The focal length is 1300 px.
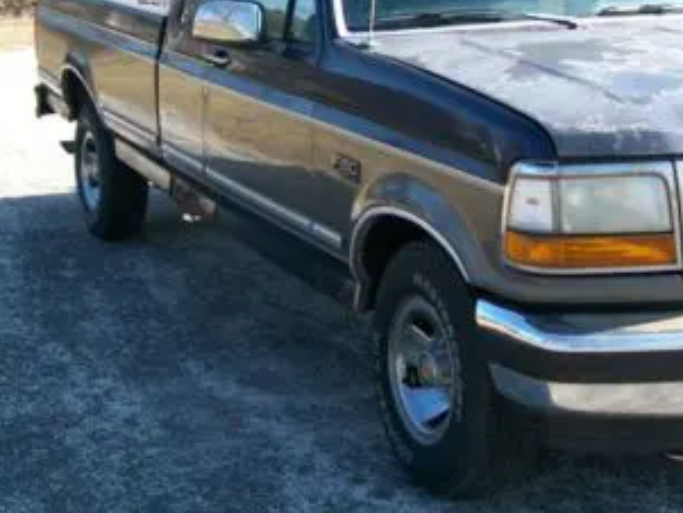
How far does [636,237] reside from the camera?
11.3 feet

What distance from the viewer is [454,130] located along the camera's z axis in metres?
3.76

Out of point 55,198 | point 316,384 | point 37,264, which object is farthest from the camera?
point 55,198

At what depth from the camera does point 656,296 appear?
350 cm

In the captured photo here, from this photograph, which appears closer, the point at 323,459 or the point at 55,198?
the point at 323,459

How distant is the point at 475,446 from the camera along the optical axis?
3.91 meters

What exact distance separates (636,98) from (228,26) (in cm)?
185

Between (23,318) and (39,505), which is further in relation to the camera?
(23,318)

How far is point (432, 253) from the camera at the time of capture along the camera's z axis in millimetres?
3999

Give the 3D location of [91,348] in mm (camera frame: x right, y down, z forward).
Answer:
(-1103, 404, 5776)

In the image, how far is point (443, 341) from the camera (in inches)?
160

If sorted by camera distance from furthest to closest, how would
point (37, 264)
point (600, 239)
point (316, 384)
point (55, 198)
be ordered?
point (55, 198)
point (37, 264)
point (316, 384)
point (600, 239)

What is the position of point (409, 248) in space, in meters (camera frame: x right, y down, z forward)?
(0.22, -0.03, 4.13)

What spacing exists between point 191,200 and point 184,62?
640 mm

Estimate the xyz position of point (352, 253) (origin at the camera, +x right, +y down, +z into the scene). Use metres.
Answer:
(0.04, -0.01, 4.42)

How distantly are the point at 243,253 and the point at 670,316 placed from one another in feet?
13.4

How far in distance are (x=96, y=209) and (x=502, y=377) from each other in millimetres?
4422

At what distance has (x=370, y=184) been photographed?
4.25 m

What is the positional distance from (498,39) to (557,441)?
5.06 ft

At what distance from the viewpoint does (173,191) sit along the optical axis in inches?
245

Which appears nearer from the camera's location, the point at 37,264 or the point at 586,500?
the point at 586,500

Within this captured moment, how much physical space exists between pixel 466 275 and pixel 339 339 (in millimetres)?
2155

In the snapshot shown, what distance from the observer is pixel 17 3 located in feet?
87.3
